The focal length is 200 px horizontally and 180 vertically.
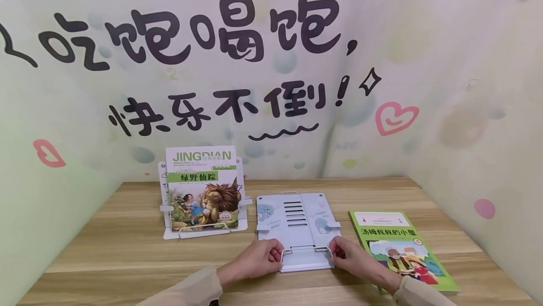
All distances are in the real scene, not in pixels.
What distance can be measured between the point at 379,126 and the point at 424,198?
0.975 feet

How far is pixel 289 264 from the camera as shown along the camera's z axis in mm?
452

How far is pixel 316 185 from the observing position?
0.688m

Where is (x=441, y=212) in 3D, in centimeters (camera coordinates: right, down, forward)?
(50.2, 19.3, 60.1)

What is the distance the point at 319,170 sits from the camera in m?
0.701

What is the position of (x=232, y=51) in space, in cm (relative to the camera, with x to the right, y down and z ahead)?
(-8.9, -24.6, 44.8)

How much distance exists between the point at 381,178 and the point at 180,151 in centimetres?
68.4

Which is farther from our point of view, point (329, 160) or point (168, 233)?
point (329, 160)

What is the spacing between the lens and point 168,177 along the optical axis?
0.502m

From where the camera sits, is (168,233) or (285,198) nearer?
(168,233)

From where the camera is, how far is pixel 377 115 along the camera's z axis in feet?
1.960

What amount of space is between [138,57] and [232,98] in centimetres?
21.3

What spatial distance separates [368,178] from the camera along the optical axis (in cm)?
74.1

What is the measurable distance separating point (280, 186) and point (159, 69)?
48.3 centimetres

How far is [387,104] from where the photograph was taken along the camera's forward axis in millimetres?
574

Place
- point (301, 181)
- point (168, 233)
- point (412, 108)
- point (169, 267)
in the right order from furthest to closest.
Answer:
1. point (301, 181)
2. point (412, 108)
3. point (168, 233)
4. point (169, 267)

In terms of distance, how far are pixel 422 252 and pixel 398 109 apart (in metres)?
0.410

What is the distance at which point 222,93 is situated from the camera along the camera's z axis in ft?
1.667

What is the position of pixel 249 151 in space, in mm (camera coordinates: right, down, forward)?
(-70, -6, 618)

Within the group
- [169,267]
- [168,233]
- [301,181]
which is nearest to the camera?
[169,267]

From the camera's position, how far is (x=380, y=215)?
569 mm

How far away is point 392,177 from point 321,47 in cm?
58.4

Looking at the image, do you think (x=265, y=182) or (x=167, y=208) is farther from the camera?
(x=265, y=182)
